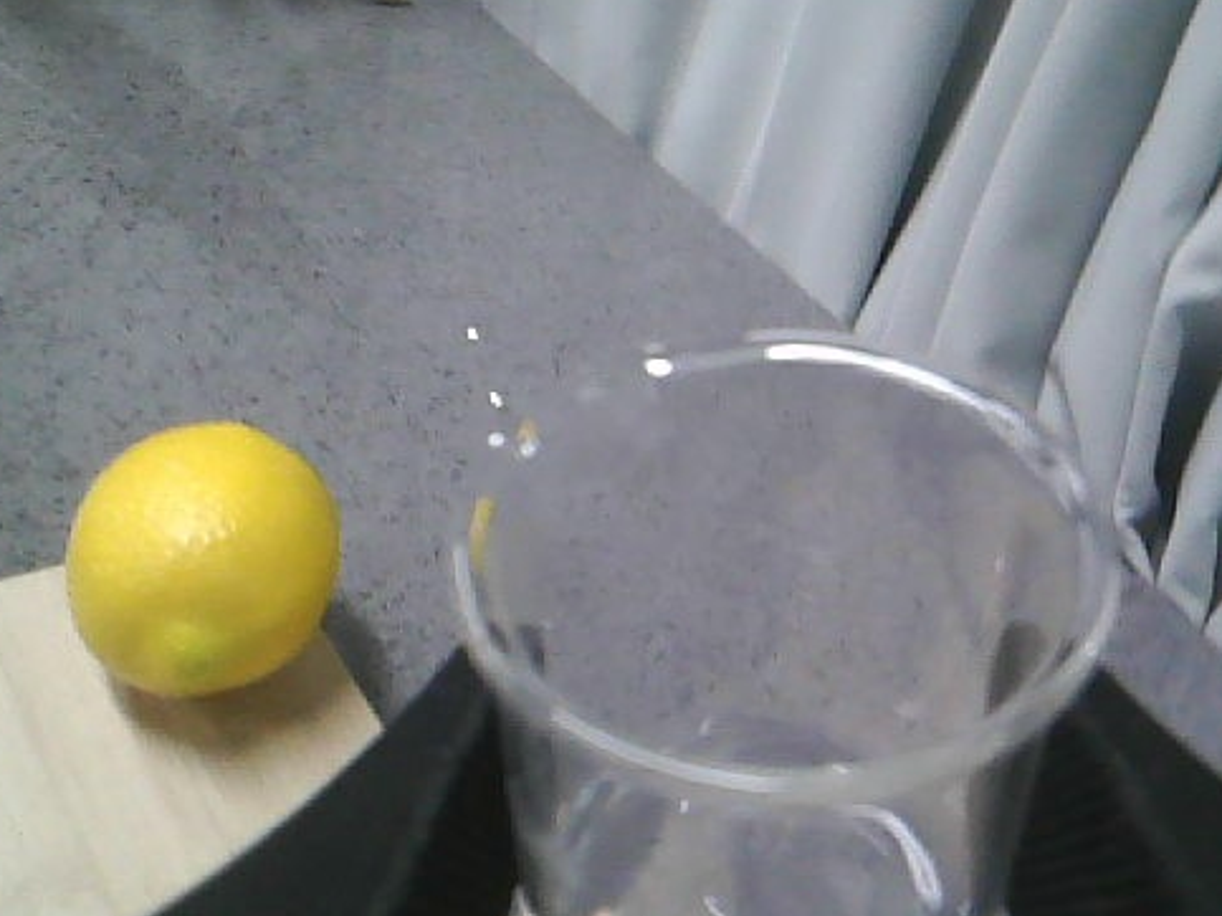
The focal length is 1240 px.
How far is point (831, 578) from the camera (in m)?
0.12
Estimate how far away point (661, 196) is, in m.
0.69
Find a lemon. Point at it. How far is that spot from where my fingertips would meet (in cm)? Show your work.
Where the fingertips would meet: at (787, 720), depth ≈ 11.7 cm
Lemon: at (206, 535), depth ≈ 29.5 cm
Forward = object depth − fingertip depth = 29.5 − 11.7 = 17.8 cm
Right of the fingertips ≈ -13.7 cm
Down from the fingertips ≈ 0.4 cm
Straight-line distance = √(forward² + right² + down²) = √(17.8² + (-13.7)² + 0.4²) = 22.5 cm
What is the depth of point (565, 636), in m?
0.11
